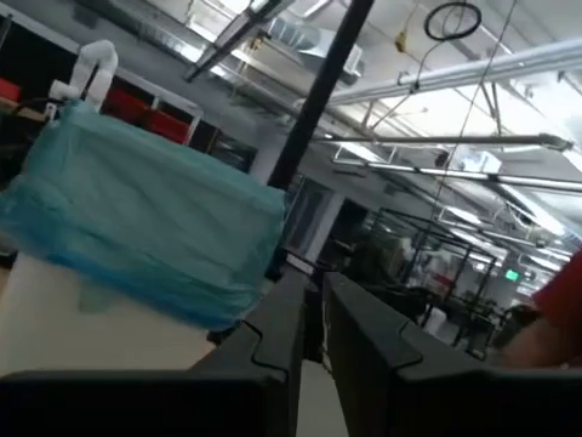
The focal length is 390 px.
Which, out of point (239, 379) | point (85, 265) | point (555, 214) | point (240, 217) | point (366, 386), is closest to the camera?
point (239, 379)

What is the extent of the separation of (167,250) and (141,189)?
0.046 m

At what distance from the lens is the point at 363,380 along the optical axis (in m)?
0.074

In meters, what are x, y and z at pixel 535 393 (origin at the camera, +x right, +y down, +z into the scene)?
(0.022, 0.016, 0.036)

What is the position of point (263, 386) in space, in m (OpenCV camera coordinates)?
(-0.002, 0.015, 0.034)

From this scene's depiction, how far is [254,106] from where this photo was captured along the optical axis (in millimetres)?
5217

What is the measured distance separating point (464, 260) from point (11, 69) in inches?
187.00

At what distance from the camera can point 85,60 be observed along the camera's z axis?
2.146 m

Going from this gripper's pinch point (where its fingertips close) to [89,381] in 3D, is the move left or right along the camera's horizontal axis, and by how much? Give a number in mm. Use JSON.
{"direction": "left", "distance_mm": 25}

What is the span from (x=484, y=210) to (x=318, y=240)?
212.4 cm

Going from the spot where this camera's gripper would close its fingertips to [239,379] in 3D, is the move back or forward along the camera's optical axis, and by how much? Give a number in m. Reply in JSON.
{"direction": "back", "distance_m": 0.075}

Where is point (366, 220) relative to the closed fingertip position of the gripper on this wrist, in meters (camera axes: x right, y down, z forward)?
(1.004, 0.005, 5.184)

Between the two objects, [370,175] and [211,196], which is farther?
[370,175]

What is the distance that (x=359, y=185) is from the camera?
17.668ft

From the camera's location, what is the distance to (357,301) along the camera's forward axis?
86 mm

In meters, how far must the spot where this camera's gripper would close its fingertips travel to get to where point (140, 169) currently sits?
0.205

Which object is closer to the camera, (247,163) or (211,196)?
(211,196)

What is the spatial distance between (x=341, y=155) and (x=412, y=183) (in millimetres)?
1030

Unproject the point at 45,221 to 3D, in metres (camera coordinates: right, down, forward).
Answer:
(-0.157, 0.002, 0.245)

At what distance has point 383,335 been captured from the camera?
70 mm

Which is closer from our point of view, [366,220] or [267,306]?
[267,306]

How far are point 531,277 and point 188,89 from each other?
474.1 centimetres

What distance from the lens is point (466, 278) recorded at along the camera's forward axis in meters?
4.443

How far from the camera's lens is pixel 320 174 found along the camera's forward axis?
5351 millimetres

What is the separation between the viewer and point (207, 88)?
503.9cm

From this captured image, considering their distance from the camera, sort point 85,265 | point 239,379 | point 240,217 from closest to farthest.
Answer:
1. point 239,379
2. point 85,265
3. point 240,217

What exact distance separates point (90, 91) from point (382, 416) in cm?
247.8
